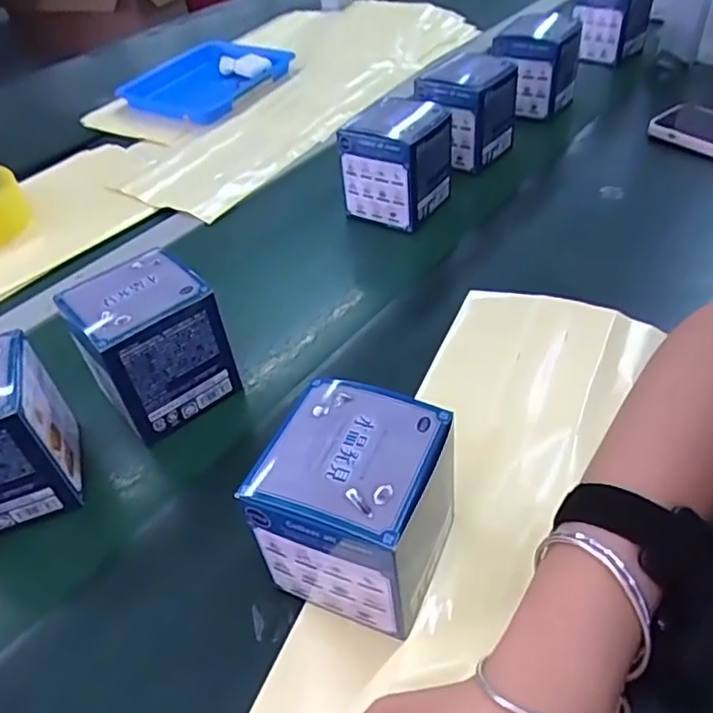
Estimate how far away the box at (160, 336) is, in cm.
43.8
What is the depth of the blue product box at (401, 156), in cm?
60.4
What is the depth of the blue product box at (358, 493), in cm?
32.0
